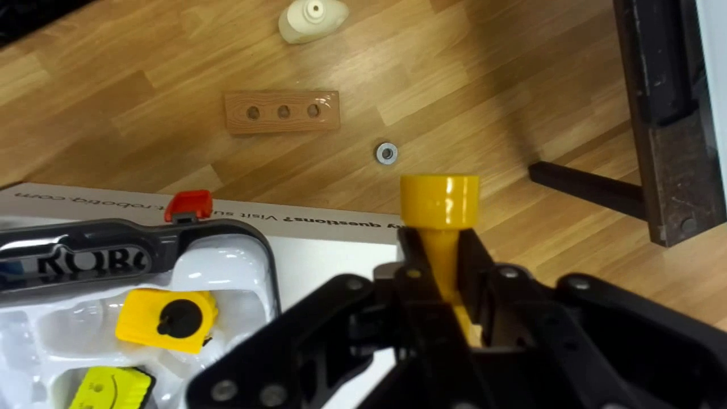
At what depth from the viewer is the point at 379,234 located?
416mm

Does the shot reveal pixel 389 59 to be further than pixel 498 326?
Yes

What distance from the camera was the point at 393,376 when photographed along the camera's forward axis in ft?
0.292

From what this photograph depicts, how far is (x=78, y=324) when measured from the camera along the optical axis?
310 mm

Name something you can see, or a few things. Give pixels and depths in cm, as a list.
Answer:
- desk (437, 85): 47.2 cm

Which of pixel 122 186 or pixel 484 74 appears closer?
pixel 122 186

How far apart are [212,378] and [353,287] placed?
0.146 feet

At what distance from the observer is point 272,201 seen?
1.558 feet

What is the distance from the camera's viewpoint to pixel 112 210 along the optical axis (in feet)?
1.200

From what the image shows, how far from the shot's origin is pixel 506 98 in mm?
492

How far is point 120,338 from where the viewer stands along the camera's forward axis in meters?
0.311

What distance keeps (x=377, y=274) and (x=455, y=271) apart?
1.44 inches

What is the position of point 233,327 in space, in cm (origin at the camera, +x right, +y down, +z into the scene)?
(-10.9, 10.2, 35.0)

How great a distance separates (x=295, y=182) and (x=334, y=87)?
0.114 metres

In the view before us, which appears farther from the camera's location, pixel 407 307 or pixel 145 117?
pixel 145 117

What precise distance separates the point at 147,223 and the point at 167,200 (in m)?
0.088

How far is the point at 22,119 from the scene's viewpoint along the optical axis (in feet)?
1.329

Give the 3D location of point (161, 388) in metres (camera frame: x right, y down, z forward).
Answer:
(-0.168, 0.152, 0.346)
